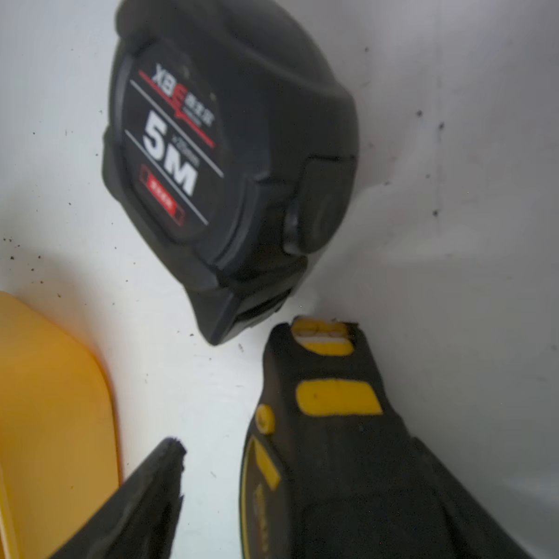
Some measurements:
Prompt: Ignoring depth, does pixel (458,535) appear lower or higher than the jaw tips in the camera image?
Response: lower

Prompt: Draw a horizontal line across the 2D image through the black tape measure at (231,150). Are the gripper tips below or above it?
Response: below

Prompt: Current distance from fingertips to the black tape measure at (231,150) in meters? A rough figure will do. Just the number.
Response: 0.08

